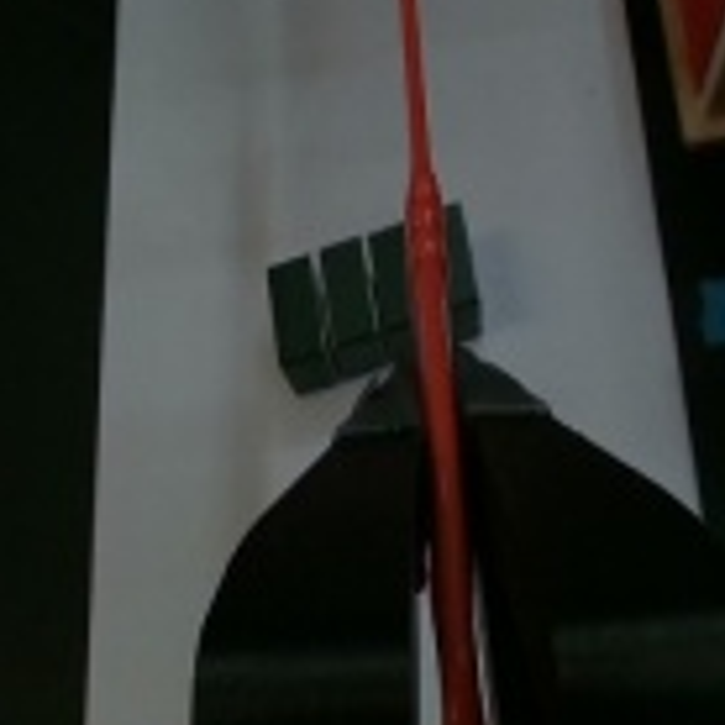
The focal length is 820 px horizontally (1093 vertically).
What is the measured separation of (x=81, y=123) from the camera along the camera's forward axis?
0.448 m

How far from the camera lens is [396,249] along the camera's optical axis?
0.363 m

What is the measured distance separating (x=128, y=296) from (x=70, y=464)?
67mm

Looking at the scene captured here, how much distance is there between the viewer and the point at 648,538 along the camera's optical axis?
85mm

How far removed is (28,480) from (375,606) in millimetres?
356

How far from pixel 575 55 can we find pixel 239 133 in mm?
178

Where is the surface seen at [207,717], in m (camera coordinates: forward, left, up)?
(0.072, 0.013, -0.023)

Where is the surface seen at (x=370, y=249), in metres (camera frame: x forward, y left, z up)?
(0.365, -0.004, 0.038)

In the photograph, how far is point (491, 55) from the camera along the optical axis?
0.422 m

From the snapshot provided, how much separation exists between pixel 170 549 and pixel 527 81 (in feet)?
0.803

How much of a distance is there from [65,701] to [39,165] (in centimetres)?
21.0

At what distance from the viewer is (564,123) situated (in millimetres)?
405

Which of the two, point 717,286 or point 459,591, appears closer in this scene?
point 459,591

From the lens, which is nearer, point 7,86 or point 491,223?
point 491,223

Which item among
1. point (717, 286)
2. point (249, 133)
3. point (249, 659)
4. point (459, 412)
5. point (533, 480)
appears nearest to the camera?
point (249, 659)

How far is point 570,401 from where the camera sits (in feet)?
1.208

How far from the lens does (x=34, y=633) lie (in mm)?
377

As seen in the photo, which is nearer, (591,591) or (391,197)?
(591,591)

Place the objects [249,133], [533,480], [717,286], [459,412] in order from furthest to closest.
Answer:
[249,133] → [717,286] → [459,412] → [533,480]

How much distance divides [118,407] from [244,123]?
12.7 centimetres

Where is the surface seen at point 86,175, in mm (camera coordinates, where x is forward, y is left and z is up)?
(439, 146, 75)

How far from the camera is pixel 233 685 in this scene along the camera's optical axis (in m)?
0.073

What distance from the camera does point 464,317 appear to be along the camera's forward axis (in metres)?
0.364
